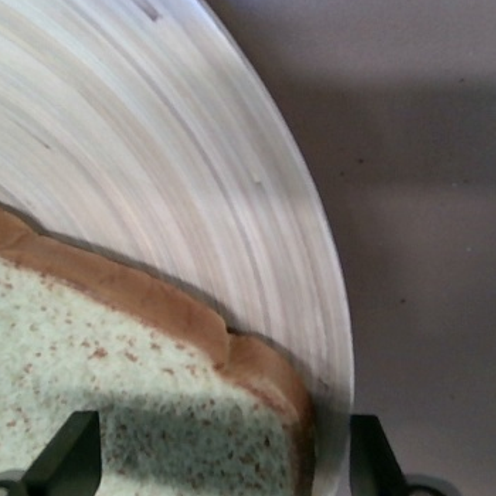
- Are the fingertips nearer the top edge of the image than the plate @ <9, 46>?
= no
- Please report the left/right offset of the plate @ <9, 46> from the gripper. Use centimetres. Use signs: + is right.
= -5.3
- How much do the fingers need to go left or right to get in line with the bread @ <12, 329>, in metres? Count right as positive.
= -0.062
